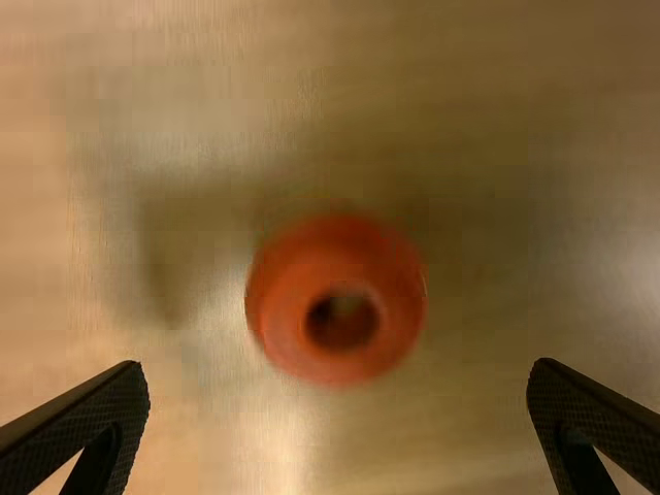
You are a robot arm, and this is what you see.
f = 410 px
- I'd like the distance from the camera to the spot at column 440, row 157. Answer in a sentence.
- The spot at column 440, row 157 sits about 9.6 centimetres away.
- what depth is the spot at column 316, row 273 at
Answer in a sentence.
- That's 8.5 centimetres.
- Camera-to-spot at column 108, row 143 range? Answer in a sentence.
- The spot at column 108, row 143 sits about 8.9 centimetres away.
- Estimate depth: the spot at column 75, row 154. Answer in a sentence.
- It's 9.0 centimetres away.
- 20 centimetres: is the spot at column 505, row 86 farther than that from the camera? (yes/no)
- no
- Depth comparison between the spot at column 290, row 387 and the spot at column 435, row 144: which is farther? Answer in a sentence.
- It's the spot at column 290, row 387.
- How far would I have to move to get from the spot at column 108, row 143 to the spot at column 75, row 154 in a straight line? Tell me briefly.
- Roughly 0.8 centimetres in a straight line.
